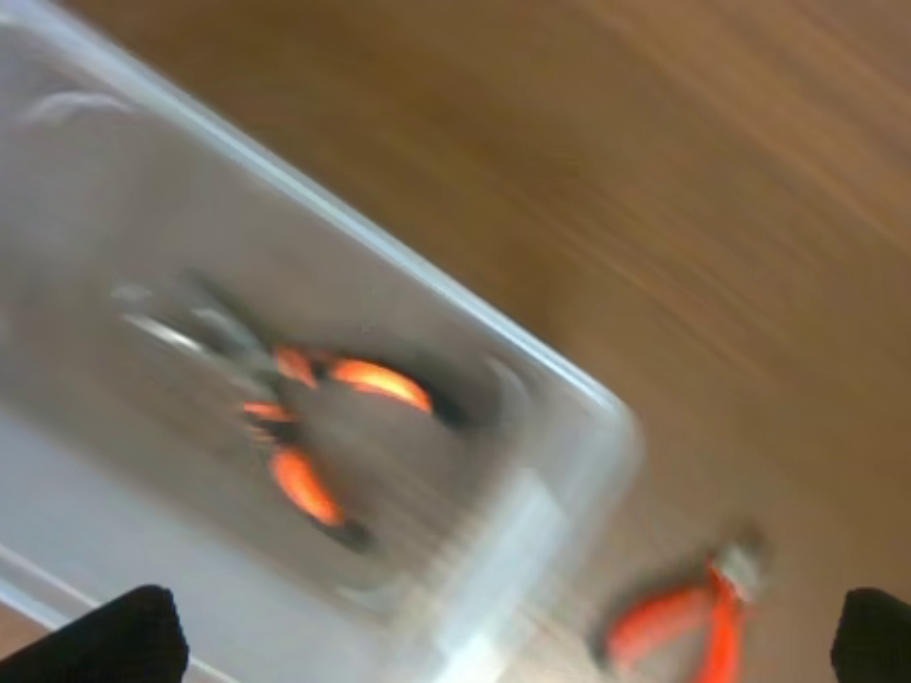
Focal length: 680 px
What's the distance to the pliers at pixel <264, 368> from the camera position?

0.338m

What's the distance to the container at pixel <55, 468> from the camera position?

0.339m

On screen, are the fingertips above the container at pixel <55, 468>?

no

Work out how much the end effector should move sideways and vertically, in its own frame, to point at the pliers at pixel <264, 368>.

0.122m left / 0.067m down

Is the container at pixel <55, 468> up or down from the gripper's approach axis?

down

